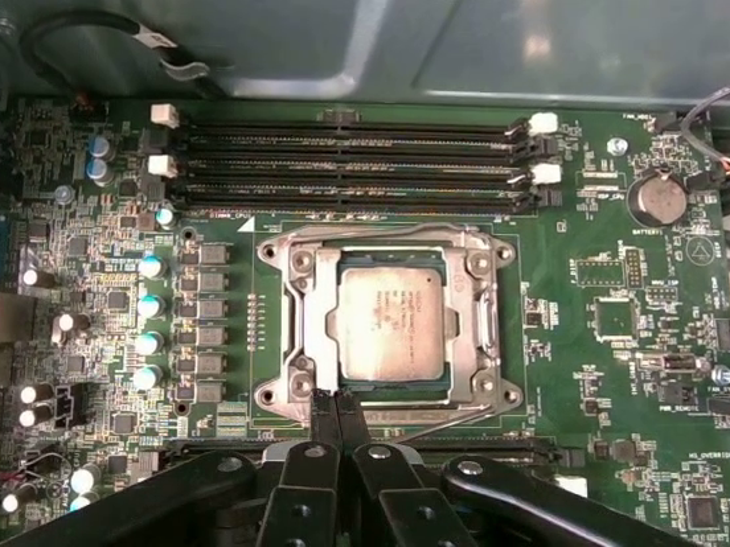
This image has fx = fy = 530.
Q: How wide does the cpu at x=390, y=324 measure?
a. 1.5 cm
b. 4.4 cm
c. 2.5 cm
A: b.
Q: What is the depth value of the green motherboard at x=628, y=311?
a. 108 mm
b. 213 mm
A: b.
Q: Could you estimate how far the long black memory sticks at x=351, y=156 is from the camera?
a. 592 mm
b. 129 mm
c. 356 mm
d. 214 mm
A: d.
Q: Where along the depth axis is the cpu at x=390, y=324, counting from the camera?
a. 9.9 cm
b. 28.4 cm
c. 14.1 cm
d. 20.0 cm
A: d.
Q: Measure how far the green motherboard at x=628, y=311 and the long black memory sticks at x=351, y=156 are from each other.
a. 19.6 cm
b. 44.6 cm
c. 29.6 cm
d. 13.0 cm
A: d.
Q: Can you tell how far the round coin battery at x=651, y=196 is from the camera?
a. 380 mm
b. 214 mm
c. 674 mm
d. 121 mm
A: b.
